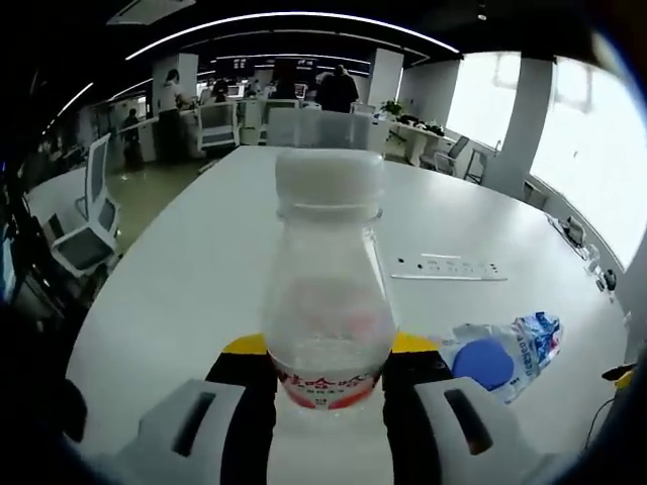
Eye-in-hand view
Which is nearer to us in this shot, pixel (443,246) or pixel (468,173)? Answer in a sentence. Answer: That's pixel (443,246).
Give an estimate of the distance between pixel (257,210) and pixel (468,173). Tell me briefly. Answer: Around 124.7 inches.
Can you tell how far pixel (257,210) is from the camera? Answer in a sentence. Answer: Pixel (257,210) sits about 15.2 inches away.
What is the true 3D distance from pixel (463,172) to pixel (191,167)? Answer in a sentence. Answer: It comes to 162.1 inches.
